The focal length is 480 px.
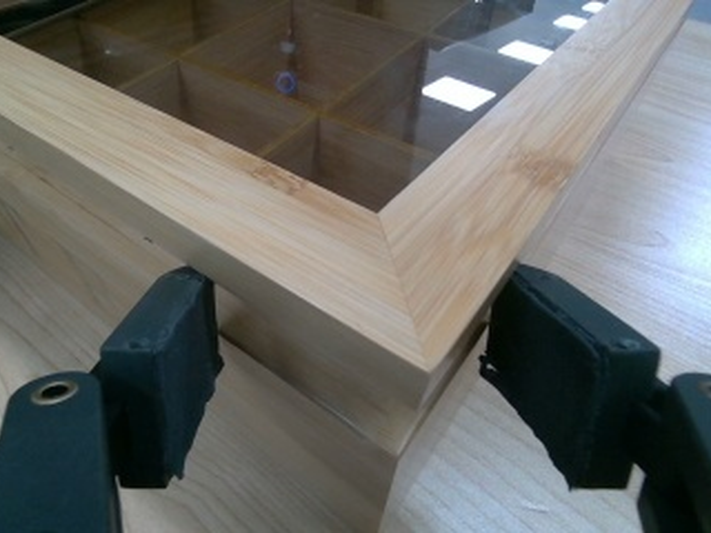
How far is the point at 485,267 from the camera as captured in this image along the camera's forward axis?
0.252 ft

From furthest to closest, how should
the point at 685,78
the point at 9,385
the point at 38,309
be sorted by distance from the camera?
the point at 685,78
the point at 38,309
the point at 9,385

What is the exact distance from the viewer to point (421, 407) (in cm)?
7.1

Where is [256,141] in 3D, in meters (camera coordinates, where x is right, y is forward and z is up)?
(-0.037, 0.177, 0.047)

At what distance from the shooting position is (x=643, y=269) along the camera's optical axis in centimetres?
21.5

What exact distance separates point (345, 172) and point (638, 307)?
13.2cm

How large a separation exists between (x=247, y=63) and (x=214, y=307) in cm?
16.1

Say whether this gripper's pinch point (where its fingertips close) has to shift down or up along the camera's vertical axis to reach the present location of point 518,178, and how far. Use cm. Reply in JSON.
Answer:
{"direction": "up", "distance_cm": 2.3}

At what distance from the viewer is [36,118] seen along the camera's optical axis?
0.095 meters

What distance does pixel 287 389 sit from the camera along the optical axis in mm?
92

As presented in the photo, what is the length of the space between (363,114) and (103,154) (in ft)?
0.356

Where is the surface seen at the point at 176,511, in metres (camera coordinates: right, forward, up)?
(-0.056, 0.145, -0.076)

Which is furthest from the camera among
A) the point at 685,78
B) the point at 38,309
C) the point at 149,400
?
the point at 685,78

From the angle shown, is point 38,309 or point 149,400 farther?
point 38,309

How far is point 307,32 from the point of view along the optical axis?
0.223 m

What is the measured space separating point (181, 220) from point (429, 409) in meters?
0.052

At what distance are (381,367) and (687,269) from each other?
20.1 cm

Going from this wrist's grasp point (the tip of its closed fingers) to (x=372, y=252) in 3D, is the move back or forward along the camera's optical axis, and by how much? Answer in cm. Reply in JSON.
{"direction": "back", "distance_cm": 3.6}

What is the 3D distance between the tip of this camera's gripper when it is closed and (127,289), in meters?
0.074

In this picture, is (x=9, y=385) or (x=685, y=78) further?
(x=685, y=78)

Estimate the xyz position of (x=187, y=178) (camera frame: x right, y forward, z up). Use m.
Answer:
(-0.031, 0.085, 0.016)

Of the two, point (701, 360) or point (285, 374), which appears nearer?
point (285, 374)

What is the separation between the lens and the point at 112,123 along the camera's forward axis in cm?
9.5

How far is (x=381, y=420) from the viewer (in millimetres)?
78

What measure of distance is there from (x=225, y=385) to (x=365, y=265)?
6.9 centimetres

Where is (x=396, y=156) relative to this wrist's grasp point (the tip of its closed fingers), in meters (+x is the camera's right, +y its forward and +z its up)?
(0.012, 0.028, 0.038)

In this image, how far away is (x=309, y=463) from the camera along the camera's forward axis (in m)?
0.114
